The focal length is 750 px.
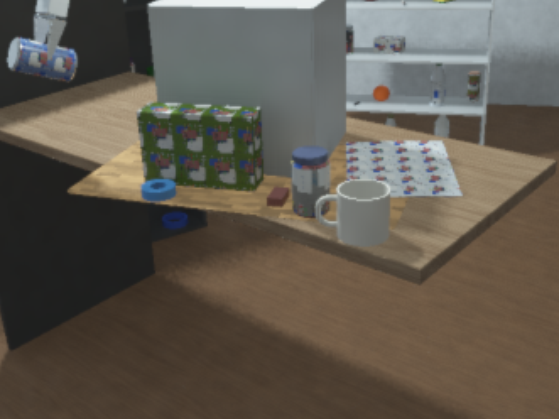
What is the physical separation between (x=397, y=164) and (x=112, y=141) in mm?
660

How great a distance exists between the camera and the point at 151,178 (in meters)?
1.481

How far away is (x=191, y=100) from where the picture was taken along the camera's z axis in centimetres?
148.4

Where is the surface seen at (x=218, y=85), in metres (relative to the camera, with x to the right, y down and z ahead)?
(-0.118, -0.241, 1.454)

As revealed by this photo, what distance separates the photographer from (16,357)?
7.192 ft

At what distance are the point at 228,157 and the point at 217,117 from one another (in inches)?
3.20

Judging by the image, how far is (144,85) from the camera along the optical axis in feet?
7.065

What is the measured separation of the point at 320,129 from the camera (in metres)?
1.476

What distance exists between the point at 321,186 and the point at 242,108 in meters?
0.242

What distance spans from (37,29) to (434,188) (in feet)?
2.827

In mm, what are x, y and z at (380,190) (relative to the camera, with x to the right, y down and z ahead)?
(169, -32, 1251)

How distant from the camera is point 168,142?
4.714 ft

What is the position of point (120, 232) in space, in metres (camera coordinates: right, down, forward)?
(-0.518, 0.074, 2.441)

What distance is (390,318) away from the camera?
91.09 inches

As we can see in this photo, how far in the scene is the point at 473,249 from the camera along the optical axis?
2697mm

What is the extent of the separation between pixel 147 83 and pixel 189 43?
0.766 meters

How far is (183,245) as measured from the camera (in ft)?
9.168
